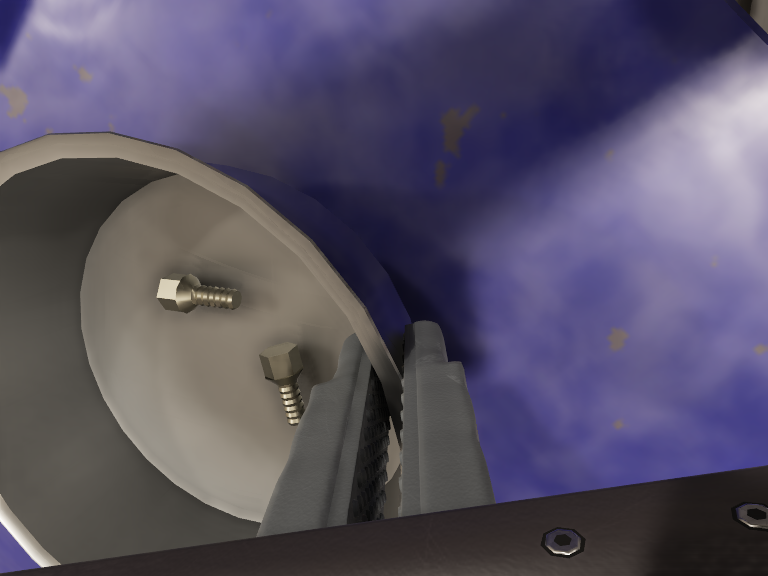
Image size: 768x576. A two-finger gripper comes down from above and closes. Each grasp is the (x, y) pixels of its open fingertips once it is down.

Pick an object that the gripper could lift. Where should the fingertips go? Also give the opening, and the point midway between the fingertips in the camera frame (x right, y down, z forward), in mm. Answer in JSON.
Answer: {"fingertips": [[206, 244], [216, 334]], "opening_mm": 37, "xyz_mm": [-67, 1, 219]}

